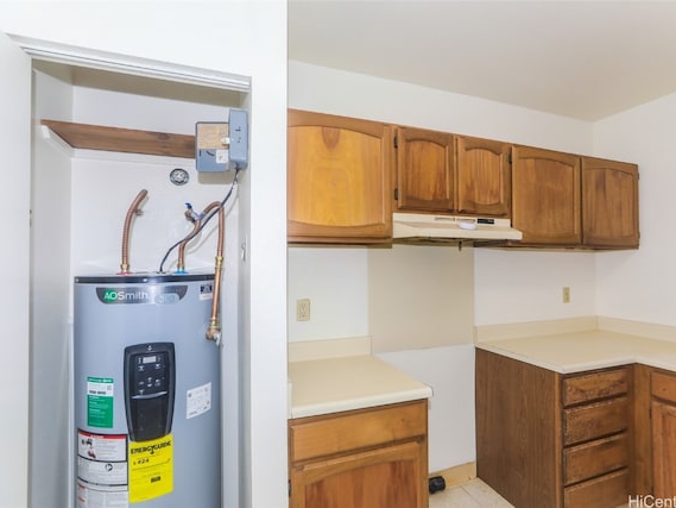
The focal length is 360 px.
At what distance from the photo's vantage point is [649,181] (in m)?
2.37

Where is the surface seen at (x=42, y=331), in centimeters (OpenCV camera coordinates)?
(-104, 27, 128)

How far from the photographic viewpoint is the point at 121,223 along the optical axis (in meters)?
1.59

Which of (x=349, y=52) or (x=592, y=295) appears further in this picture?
(x=592, y=295)

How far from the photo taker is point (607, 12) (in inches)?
59.7

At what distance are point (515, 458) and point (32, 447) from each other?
7.28 ft

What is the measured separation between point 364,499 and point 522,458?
3.58 ft

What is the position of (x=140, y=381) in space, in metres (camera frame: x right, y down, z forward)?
(-0.67, 0.44, 1.24)

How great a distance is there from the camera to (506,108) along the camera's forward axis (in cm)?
242

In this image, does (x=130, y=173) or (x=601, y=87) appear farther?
(x=601, y=87)

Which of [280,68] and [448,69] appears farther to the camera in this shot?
[448,69]

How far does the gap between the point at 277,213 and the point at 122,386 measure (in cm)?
79

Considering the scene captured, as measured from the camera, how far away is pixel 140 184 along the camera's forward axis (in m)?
1.62

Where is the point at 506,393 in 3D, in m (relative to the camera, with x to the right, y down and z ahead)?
(0.98, 0.80, 2.04)

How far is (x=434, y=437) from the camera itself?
2.14 metres

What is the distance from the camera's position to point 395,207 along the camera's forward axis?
1679mm

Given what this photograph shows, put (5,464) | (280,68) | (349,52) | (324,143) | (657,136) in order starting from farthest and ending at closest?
(657,136)
(349,52)
(324,143)
(280,68)
(5,464)

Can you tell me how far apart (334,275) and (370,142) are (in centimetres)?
73

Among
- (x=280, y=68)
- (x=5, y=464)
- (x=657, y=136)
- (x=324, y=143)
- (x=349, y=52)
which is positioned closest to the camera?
(x=5, y=464)

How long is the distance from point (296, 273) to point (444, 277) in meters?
0.92

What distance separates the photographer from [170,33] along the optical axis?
112cm

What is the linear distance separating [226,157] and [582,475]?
2282 mm

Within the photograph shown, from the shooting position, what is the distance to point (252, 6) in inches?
47.6
